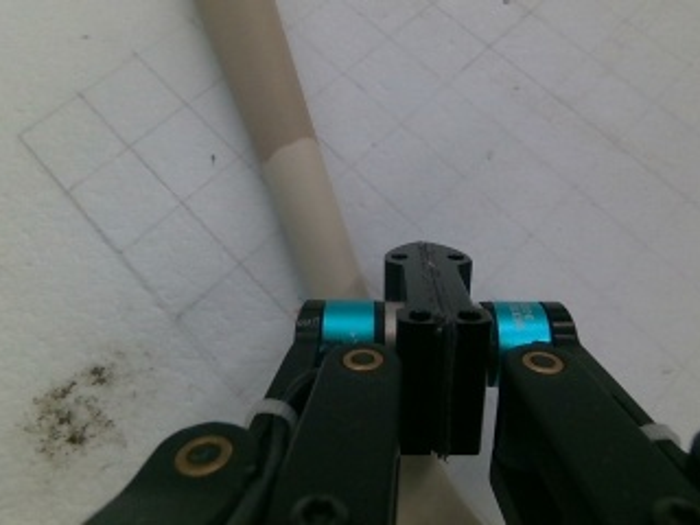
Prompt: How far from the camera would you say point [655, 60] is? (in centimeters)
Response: Somewhere near 14.0cm.

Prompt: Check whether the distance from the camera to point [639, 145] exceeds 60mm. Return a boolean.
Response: True

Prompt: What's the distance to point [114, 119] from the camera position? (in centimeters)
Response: Somewhere near 13.7cm.

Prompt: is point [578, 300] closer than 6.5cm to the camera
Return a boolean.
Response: False

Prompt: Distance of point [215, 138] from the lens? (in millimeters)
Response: Roughly 134mm.

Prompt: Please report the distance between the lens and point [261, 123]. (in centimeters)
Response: The depth is 13.1cm.

